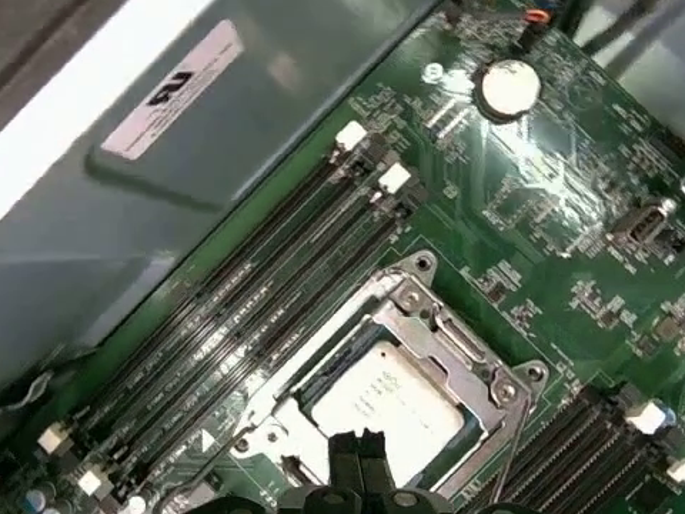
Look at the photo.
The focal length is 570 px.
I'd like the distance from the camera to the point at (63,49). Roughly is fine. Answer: Roughly 58mm.
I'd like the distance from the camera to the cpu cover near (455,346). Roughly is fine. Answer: Roughly 202mm.
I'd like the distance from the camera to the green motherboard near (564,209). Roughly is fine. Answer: Roughly 208mm.
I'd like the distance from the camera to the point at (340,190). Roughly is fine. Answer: Roughly 203mm.
